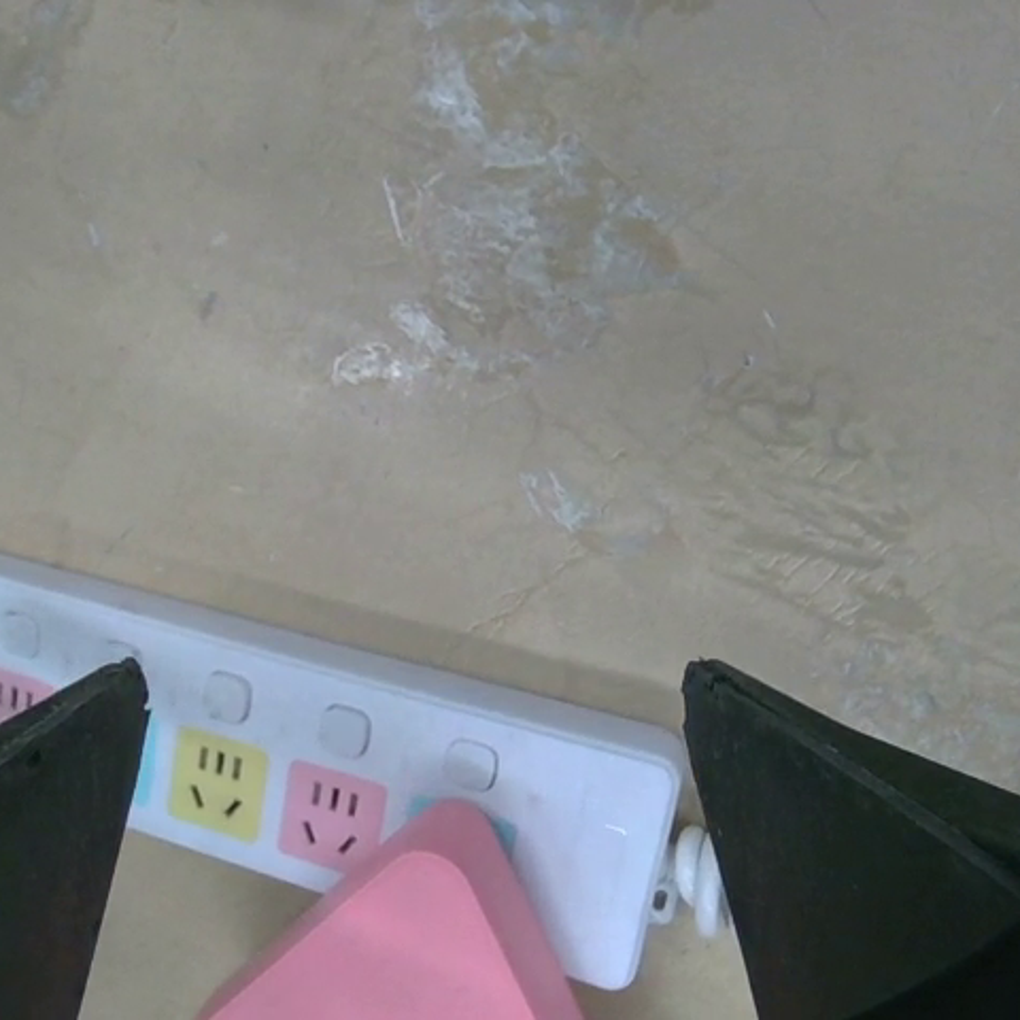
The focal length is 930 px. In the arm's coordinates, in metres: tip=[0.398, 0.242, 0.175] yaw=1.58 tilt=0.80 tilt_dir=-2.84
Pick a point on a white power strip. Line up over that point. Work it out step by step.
White power strip: pixel (313, 738)
Going straight down, the gripper lands at: (557, 577)
Offset right in the image ≈ -0.074 m
Offset up in the image ≈ -0.052 m
Image right, in the arm's axes = (cos(yaw), sin(yaw)) = (cos(1.58), sin(1.58)) = (-0.009, 1.000)
Image up, in the arm's axes = (-sin(yaw), cos(yaw)) = (-1.000, -0.009)
Move = offset right * image right + offset up * image up = -0.074 * (-0.009, 1.000) + (-0.052) * (-1.000, -0.009) = (0.053, -0.074) m
New position = tip + move = (0.398, 0.242) + (0.053, -0.074) = (0.451, 0.168) m
Distance to move = sqrt(0.053^2 + (-0.074)^2) = 0.091 m
Lined up to begin with (within 0.02 m)? 0.091 >= 0.02, so no
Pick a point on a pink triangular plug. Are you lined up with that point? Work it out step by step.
Pink triangular plug: pixel (419, 944)
Going straight down, the gripper lands at: (557, 577)
Offset right in the image ≈ -0.030 m
Offset up in the image ≈ -0.101 m
Image right, in the arm's axes = (cos(yaw), sin(yaw)) = (cos(1.58), sin(1.58)) = (-0.009, 1.000)
Image up, in the arm's axes = (-sin(yaw), cos(yaw)) = (-1.000, -0.009)
Move = offset right * image right + offset up * image up = -0.030 * (-0.009, 1.000) + (-0.101) * (-1.000, -0.009) = (0.101, -0.029) m
New position = tip + move = (0.398, 0.242) + (0.101, -0.029) = (0.499, 0.213) m
Distance to move = sqrt(0.101^2 + (-0.029)^2) = 0.105 m
Lined up (within 0.02 m)? 0.105 >= 0.02, so no
